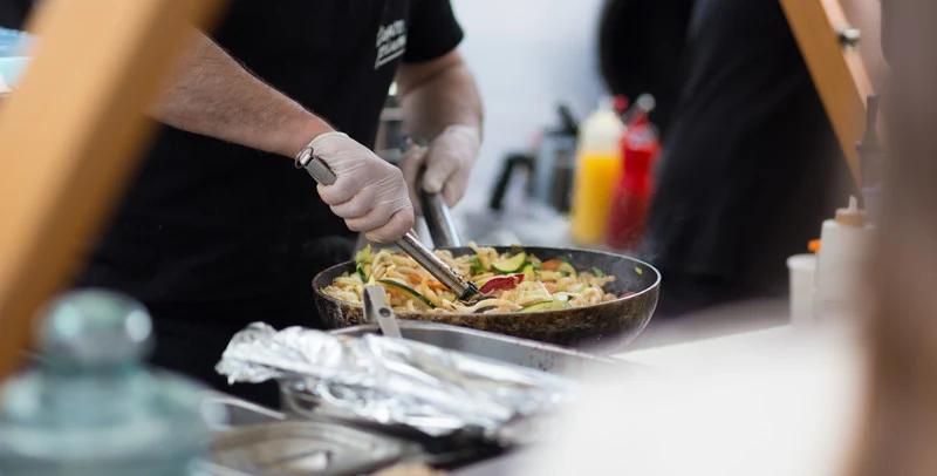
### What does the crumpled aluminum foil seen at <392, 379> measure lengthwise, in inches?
11.7 in

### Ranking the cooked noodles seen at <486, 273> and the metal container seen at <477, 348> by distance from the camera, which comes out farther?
the cooked noodles

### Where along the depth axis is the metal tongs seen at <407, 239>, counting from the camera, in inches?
73.5 in

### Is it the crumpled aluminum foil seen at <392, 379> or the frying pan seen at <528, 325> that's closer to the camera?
the crumpled aluminum foil

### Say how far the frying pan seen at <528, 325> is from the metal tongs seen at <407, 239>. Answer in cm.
28.3 cm

